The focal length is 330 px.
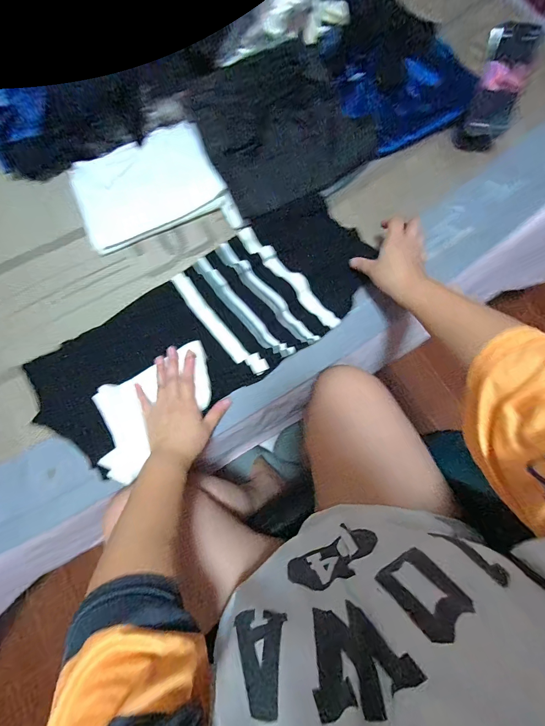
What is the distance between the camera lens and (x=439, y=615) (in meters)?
0.233

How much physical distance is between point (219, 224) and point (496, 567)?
0.600m

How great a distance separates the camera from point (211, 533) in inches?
18.59

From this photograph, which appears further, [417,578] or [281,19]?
[281,19]

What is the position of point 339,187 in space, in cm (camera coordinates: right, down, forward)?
(12.5, -32.8, 60.9)

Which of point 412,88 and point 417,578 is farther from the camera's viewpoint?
point 412,88

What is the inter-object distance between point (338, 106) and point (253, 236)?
327 mm

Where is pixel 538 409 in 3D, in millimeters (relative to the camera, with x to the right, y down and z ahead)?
(248, 43, 306)

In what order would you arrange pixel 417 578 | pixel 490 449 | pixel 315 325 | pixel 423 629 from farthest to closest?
pixel 315 325 > pixel 490 449 > pixel 417 578 > pixel 423 629

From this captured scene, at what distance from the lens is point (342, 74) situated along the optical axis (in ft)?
2.080

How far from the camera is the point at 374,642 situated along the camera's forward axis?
248 millimetres

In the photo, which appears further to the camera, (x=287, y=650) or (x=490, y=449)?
(x=490, y=449)

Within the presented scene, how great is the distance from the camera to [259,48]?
0.573m

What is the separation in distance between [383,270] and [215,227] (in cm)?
31.2

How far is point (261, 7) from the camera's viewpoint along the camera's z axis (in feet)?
1.804

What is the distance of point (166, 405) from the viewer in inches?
19.04

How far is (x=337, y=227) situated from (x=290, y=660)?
0.583 metres

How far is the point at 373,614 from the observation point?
26.7cm

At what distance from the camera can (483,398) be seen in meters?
0.358

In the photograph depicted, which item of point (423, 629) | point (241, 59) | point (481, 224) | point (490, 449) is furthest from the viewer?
point (481, 224)

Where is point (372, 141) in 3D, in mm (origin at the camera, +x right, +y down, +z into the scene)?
(193, -428, 632)

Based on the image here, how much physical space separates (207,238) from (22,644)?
1018 millimetres

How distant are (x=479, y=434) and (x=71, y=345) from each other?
59.2 centimetres
